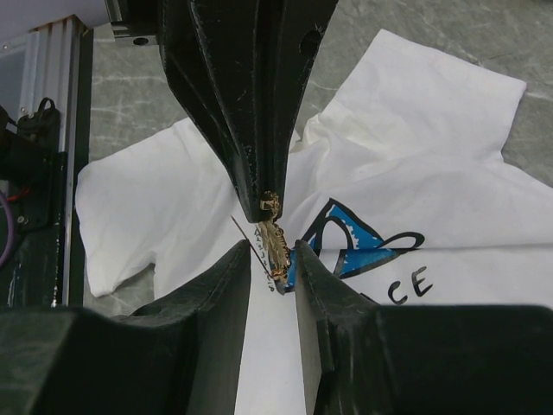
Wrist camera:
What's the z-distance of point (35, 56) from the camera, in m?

about 0.591 m

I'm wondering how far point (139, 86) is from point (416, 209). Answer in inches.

about 17.3 in

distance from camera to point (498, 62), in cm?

about 40.9 cm

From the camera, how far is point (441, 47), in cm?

about 43.2 cm

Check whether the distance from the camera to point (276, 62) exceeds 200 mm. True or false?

false

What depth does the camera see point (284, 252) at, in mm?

about 144 mm

